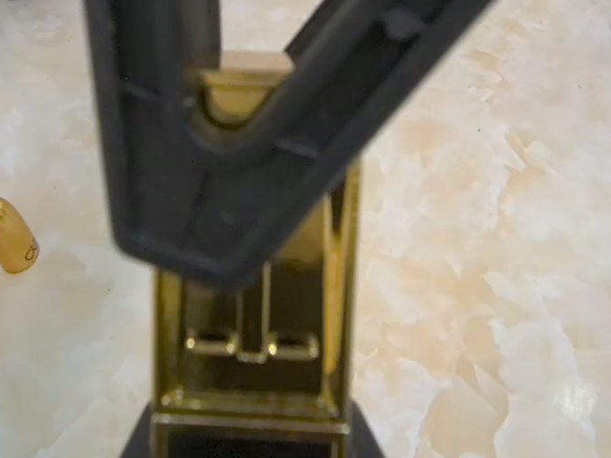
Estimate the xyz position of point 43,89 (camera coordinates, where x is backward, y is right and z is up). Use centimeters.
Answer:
(-36.6, -16.9, 8.4)

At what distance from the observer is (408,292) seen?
0.946 ft

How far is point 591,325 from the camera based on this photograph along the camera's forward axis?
0.280m

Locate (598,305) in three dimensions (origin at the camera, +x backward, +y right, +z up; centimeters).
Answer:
(-28.5, 12.5, -2.7)

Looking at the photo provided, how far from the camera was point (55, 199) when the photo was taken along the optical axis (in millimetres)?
320

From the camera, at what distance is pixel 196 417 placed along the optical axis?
7.9 cm

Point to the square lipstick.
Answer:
(250, 316)

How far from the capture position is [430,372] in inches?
10.61

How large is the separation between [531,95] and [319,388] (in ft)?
1.035

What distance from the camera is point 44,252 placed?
303 mm

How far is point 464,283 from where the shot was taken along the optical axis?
0.292m

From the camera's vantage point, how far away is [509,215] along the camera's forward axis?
12.21 inches

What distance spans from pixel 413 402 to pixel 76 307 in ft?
0.505
